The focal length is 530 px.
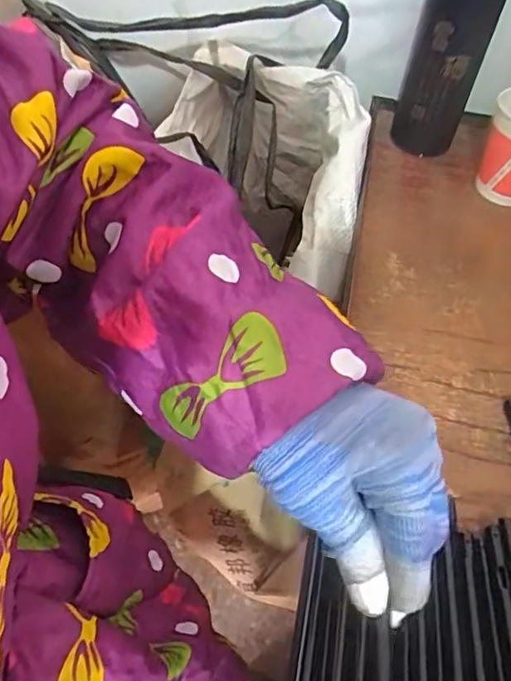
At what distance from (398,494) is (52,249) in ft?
0.651

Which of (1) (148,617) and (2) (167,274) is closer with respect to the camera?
(2) (167,274)

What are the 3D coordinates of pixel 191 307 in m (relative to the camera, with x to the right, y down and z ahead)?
(-0.027, -0.014, 0.227)

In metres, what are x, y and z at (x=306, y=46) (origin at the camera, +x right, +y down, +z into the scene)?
(0.053, -0.306, 0.538)

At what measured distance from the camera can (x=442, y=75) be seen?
474 mm

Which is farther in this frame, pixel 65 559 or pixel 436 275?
pixel 436 275

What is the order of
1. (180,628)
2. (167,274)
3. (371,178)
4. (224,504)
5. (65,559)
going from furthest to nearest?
(224,504) > (371,178) > (180,628) > (65,559) > (167,274)

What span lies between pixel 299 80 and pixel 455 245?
23.3 cm

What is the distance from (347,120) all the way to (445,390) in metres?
0.291

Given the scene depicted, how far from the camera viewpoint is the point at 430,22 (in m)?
0.497

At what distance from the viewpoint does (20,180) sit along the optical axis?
0.230 meters

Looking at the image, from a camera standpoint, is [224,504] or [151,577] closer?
[151,577]

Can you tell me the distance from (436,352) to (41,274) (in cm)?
27.6

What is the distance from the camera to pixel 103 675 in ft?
1.002

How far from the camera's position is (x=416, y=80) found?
519 millimetres

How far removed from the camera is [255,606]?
0.850 metres

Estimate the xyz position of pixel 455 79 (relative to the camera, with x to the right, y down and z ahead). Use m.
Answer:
(0.184, -0.241, 0.472)

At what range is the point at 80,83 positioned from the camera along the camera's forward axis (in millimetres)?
260

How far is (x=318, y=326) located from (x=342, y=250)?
26.6 centimetres

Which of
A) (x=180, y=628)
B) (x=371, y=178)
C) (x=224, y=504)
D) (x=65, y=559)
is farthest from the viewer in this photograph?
(x=224, y=504)

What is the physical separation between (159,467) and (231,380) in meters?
0.407

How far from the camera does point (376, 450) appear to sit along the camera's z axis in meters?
0.199

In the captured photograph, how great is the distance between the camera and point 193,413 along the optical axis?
230 mm
